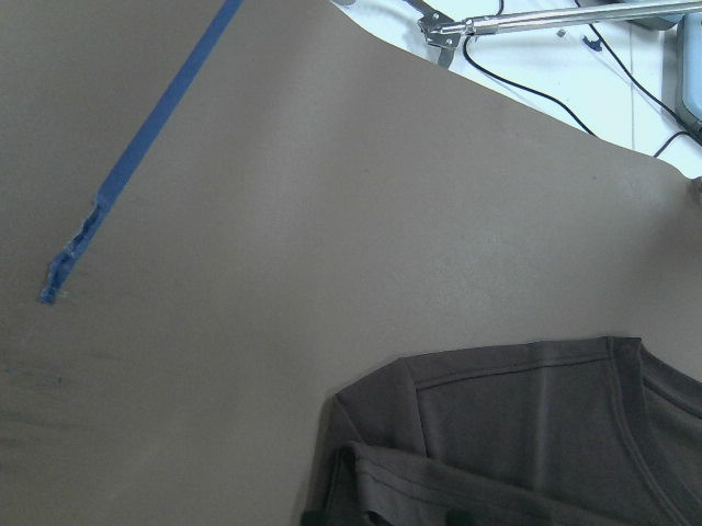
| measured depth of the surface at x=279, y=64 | 32.8 cm. |
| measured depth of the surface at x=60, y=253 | 23.9 cm. |
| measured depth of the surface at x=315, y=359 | 25.3 cm. |
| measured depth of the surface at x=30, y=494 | 19.7 cm. |
